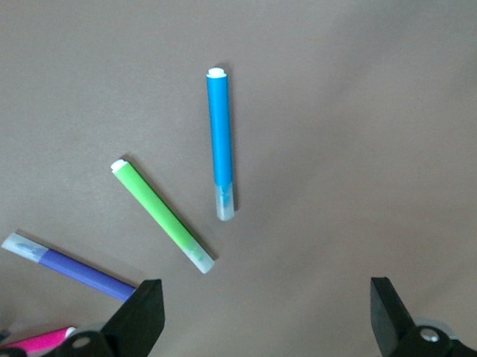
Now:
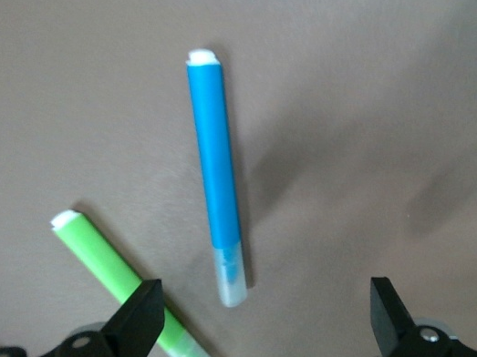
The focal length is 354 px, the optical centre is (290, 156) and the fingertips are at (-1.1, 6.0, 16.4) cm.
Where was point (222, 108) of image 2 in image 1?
[227, 103]
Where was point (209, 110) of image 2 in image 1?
[219, 104]
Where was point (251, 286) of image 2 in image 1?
[237, 209]
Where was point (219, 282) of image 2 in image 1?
[217, 205]
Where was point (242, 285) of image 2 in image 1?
[231, 208]
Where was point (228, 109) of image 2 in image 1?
[229, 102]
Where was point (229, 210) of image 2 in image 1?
[227, 162]
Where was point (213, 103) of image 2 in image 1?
[222, 100]
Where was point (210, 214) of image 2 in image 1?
[214, 165]
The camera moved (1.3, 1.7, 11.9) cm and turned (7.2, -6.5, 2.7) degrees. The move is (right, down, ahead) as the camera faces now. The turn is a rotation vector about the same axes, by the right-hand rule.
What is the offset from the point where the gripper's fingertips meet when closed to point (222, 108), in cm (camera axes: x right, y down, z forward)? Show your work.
In image 1: (227, 103)
Lens distortion: small
Corrected for the turn = (227, 103) rotated by (-7.2, 6.5, -2.7) degrees = (267, 150)
Parallax in x = 267 - 222 = 45 px
Pixels from centre = 267 - 290 = -23 px
Depth = (focal length * move right - pixels from centre * move ahead) / parallax = (354 * 1.3 - (-23) * 11.9) / 45 = (460.2 - (-273.7)) / 45 = 733.9 / 45 = 16.3 cm
Right of the camera = (x - centre x) * depth / focal length = (222 - 290) * 16.3 / 354 = -3.1 cm
Down from the camera = (y - centre y) * depth / focal length = (108 - 156) * 16.3 / 354 = -2.2 cm
Offset = (right, down, depth) - fingertips = (-3.1, -2.2, 16.3) - (-1.1, 6.0, 16.4) = (-2.0, -8.2, -0.1) cm
Would the fingertips close on that exact spot? no
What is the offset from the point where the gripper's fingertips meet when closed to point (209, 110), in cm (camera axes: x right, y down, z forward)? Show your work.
In image 1: (219, 104)
Lens distortion: small
Corrected for the turn = (219, 104) rotated by (-7.2, 6.5, -2.7) degrees = (259, 152)
Parallax in x = 259 - 209 = 50 px
Pixels from centre = 259 - 290 = -31 px
Depth = (focal length * move right - pixels from centre * move ahead) / parallax = (354 * 1.3 - (-31) * 11.9) / 50 = (460.2 - (-368.9)) / 50 = 829.1 / 50 = 16.6 cm
Right of the camera = (x - centre x) * depth / focal length = (209 - 290) * 16.6 / 354 = -3.8 cm
Down from the camera = (y - centre y) * depth / focal length = (110 - 156) * 16.6 / 354 = -2.2 cm
Offset = (right, down, depth) - fingertips = (-3.8, -2.2, 16.6) - (-1.1, 6.0, 16.4) = (-2.7, -8.2, 0.2) cm
Would the fingertips close on that exact spot? no
